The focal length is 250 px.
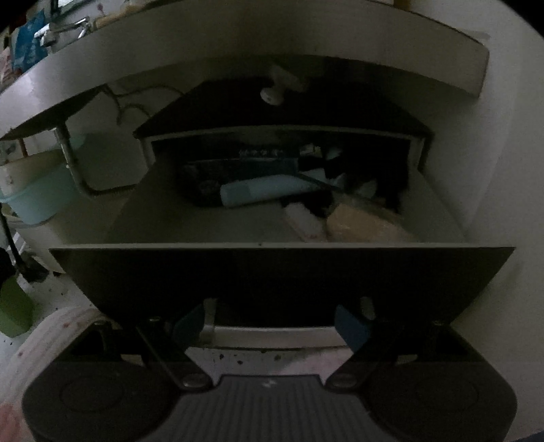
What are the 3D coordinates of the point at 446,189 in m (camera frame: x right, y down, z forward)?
(0.232, -0.070, 0.286)

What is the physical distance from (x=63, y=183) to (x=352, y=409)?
0.739 metres

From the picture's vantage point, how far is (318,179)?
1.029 ft

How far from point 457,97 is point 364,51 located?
209 millimetres

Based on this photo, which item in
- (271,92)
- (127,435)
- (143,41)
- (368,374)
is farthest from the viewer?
(271,92)

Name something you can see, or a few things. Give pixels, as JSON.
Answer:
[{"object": "pale blue tube", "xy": [268, 191]}, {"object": "dark-fronted white drawer", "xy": [282, 275]}]

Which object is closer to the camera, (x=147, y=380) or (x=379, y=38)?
(x=147, y=380)

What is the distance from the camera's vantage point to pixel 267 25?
4.34 inches

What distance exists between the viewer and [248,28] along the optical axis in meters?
0.112

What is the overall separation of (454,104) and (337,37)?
22.9 cm

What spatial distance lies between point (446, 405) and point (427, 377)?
12 millimetres

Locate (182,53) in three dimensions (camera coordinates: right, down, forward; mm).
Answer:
(-60, -119, 121)

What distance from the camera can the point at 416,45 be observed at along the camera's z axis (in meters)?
0.111

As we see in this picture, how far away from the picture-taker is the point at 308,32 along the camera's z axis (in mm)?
114

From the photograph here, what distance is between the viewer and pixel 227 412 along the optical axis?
0.146ft

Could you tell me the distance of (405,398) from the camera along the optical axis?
0.146ft

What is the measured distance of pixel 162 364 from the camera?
0.200ft

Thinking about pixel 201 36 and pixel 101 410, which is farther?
pixel 201 36
